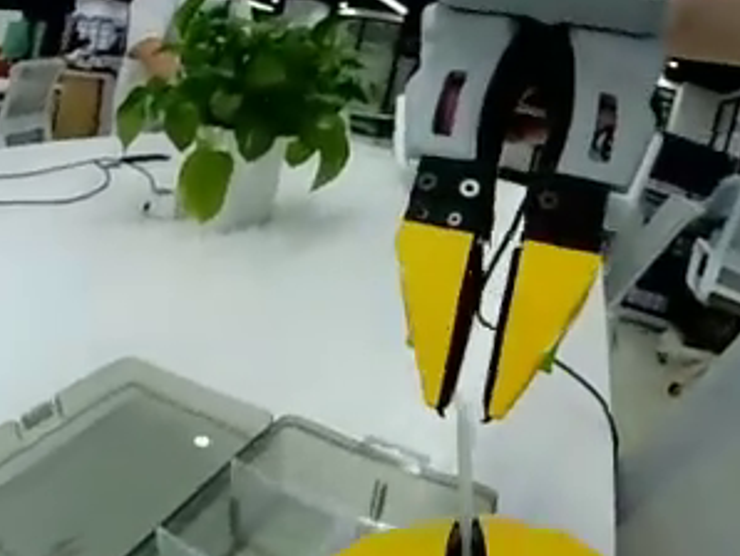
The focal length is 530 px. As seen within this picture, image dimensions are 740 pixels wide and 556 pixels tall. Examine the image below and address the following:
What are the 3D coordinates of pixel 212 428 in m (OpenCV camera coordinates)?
(-0.087, 0.079, 0.266)

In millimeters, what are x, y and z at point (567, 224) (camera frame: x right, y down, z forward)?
(50, -14, 127)

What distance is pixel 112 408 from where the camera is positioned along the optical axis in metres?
0.263

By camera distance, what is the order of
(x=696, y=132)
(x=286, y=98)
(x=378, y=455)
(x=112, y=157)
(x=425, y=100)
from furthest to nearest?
1. (x=696, y=132)
2. (x=112, y=157)
3. (x=286, y=98)
4. (x=378, y=455)
5. (x=425, y=100)

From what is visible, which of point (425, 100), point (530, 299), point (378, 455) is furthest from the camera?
point (378, 455)

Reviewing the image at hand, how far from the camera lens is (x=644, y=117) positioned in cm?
13.4

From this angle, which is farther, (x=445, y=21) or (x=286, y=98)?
(x=286, y=98)

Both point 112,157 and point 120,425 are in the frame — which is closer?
point 120,425

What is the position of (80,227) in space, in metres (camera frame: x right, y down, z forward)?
(-0.360, -0.062, 0.574)

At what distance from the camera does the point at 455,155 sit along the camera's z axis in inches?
5.65

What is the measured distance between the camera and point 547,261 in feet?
0.411

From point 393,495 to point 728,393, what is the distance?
220 millimetres

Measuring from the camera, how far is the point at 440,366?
129mm

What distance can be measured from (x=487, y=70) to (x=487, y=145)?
0.025 metres

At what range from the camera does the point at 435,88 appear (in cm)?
15.2

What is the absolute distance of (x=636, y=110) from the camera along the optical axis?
134 mm

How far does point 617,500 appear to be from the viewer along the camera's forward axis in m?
0.310

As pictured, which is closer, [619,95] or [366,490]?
[619,95]

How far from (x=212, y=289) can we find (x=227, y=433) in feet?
0.815

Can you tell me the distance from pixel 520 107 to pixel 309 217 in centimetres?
64.9

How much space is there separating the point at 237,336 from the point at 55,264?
0.742 ft

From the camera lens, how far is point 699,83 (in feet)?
15.163

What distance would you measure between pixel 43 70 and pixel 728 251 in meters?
3.475
